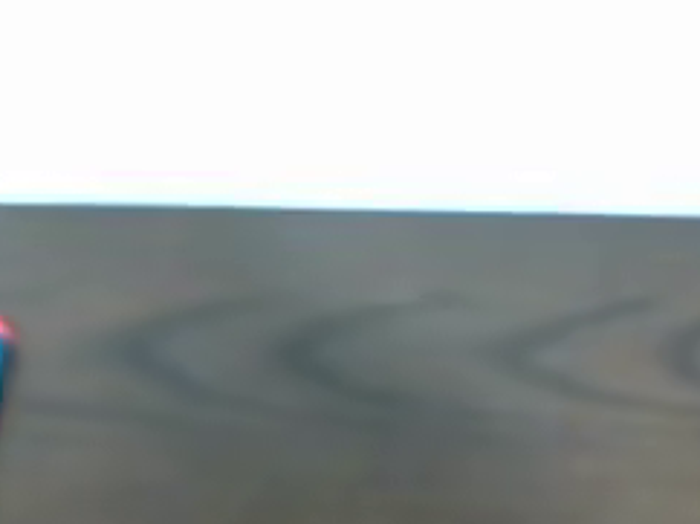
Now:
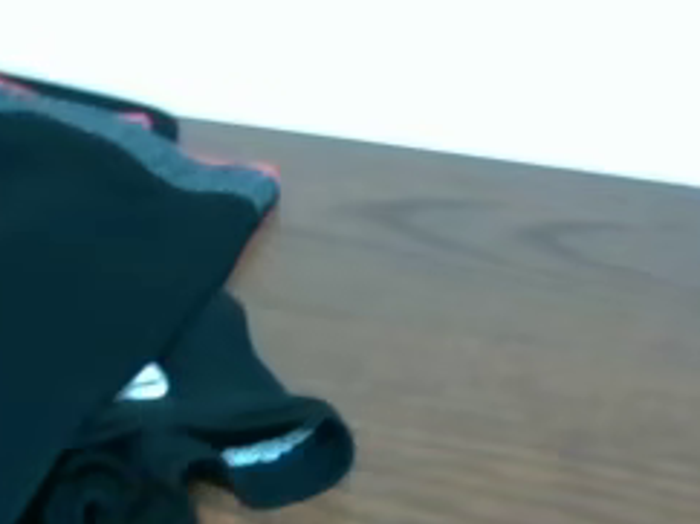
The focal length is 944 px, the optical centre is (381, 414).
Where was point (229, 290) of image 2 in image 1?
out of view
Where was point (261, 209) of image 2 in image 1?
out of view
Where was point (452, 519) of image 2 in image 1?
out of view
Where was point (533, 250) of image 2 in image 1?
[288, 378]
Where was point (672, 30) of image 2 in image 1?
[423, 81]
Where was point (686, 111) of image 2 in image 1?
[452, 148]
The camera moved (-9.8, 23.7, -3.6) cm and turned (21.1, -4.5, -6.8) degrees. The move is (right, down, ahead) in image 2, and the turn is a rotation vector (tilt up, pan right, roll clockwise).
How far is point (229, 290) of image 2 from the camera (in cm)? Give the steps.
Match in image 1: out of view, so can't triangulate
Depth ≈ 42.7 cm
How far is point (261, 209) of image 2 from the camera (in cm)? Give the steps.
Match in image 1: out of view, so can't triangulate
Depth ≈ 47.5 cm
